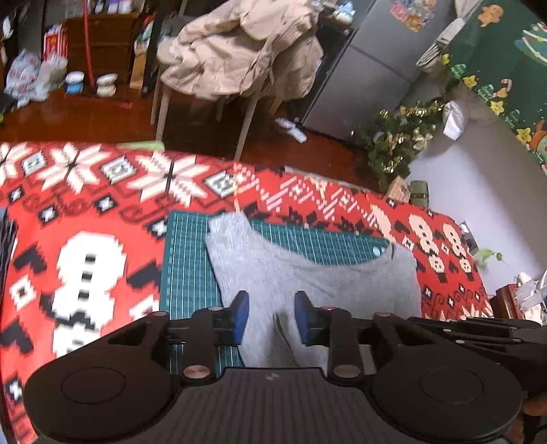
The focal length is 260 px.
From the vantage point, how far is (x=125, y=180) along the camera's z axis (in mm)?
244

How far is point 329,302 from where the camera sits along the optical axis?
23.7 centimetres

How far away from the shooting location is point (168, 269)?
212 millimetres

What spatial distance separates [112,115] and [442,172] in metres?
1.748

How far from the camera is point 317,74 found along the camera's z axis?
1.197m

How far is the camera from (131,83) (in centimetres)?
113.1

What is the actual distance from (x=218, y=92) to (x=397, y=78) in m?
1.109

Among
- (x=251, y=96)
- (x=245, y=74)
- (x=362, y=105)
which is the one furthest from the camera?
(x=362, y=105)

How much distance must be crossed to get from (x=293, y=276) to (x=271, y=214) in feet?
0.305

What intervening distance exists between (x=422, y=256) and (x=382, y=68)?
4.129 ft

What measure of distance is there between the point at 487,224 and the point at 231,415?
4.194 ft

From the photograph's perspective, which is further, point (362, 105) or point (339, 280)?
point (362, 105)

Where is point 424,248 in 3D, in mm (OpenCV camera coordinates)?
(264, 17, 389)

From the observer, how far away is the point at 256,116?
4.482ft

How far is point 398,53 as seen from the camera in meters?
0.986

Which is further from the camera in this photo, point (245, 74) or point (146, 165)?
point (245, 74)

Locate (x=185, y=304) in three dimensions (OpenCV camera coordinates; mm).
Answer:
(-74, 56, 202)

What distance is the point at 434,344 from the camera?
6.5 centimetres

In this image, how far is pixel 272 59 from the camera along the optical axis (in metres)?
0.632

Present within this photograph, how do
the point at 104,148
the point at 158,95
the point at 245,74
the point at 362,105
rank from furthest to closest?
the point at 362,105, the point at 158,95, the point at 245,74, the point at 104,148

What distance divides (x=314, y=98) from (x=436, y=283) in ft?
4.193

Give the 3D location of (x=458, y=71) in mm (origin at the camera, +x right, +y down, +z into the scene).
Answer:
(858, -779, 742)

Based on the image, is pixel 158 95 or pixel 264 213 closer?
pixel 264 213
